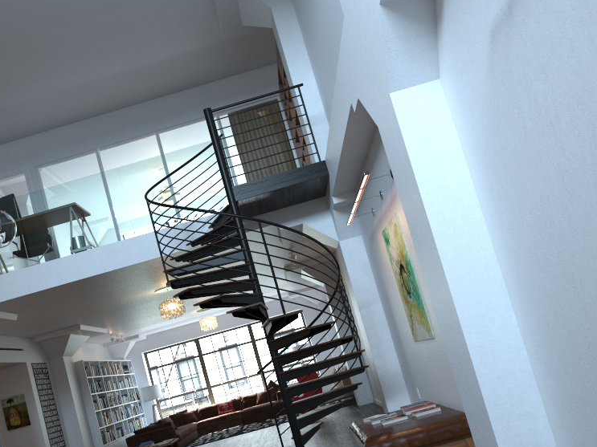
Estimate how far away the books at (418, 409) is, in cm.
656.2
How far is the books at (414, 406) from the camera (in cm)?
687.7
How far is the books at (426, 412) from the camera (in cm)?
623.2
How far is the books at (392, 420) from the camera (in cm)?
627.4
